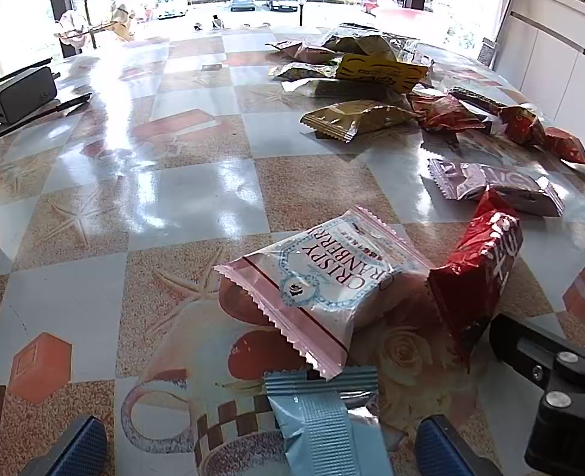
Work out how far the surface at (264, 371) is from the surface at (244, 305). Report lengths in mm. That's roughly 29 millimeters.
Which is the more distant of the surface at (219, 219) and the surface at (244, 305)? The surface at (219, 219) is more distant.
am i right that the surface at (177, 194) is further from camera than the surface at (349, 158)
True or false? False.
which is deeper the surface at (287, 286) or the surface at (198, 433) My answer is the surface at (287, 286).
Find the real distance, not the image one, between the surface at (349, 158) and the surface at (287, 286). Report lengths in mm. About 121 millimeters, straight-line.
